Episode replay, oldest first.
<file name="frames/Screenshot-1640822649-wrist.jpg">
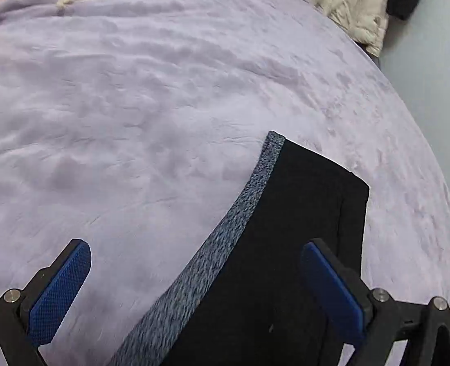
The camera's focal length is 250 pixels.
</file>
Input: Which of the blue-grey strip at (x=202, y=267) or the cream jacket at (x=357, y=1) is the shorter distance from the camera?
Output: the blue-grey strip
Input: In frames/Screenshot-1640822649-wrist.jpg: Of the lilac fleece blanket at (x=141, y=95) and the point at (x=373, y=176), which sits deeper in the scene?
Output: the point at (x=373, y=176)
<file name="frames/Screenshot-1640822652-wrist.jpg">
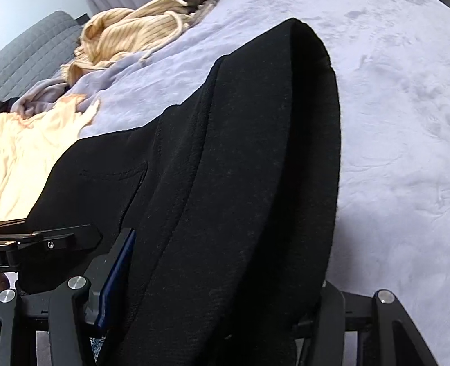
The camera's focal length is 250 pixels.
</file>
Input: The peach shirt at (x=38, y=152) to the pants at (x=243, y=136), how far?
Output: 76.0 centimeters
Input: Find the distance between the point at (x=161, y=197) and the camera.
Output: 9.2 centimeters
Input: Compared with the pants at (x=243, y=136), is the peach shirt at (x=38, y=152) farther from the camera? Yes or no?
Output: yes
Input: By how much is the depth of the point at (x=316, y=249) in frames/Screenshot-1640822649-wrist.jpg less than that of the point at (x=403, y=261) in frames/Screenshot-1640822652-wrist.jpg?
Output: 4.9 centimeters
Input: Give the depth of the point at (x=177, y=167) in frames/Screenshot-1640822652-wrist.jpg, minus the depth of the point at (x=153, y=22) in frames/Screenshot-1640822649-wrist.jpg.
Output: -26.9 centimeters
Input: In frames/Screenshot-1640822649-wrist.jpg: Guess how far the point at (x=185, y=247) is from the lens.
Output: 19.2 centimeters
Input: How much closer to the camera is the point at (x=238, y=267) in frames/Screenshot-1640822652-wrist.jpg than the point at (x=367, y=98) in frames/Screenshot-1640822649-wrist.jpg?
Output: 40.4 centimeters
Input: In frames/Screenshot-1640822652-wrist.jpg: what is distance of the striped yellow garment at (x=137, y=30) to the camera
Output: 77.5 centimeters
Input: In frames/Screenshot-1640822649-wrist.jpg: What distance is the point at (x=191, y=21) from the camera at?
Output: 41.0 centimeters
